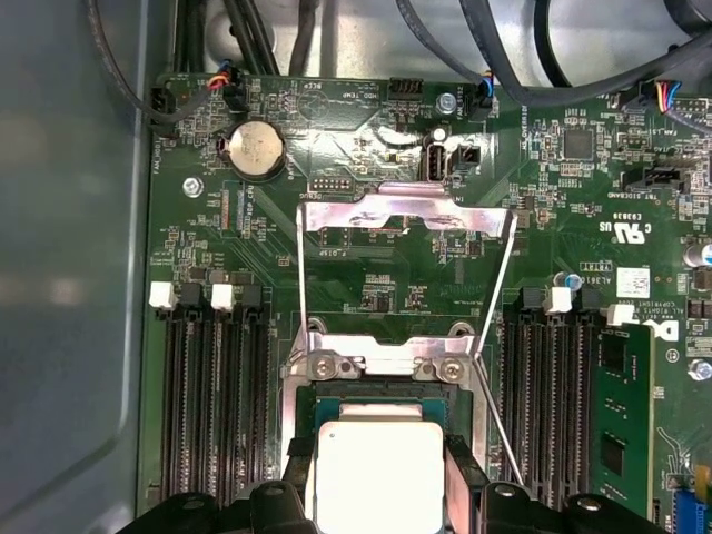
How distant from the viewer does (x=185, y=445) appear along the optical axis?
16.0cm

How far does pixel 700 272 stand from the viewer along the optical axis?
167 millimetres

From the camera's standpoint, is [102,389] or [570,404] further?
[570,404]

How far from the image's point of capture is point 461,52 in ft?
0.602

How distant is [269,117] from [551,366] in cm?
14.0

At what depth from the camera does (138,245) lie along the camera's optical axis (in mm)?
160

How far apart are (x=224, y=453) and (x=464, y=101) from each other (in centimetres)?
15.9

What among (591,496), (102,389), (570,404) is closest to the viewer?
(591,496)

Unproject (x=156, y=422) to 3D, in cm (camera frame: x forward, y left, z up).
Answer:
(16.0, 7.2, -5.5)

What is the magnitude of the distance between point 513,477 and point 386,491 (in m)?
0.051

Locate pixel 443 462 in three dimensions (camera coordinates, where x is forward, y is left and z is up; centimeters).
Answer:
(14.9, -3.0, -6.5)

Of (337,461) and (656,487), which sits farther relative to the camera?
(656,487)

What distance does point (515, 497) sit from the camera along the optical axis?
105 millimetres

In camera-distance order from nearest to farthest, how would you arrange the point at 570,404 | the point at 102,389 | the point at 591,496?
the point at 591,496
the point at 102,389
the point at 570,404

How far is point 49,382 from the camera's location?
0.378 feet

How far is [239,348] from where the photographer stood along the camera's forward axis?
0.527 feet

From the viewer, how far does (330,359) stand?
0.520 feet

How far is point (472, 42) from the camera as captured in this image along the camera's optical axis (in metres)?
0.184

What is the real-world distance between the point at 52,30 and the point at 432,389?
15.4 cm

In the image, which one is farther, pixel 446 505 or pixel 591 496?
pixel 446 505

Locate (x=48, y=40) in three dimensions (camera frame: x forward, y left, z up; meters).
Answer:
(0.109, 0.077, 0.058)

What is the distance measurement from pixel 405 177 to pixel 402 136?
0.016 metres

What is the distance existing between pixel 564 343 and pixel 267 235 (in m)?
0.117
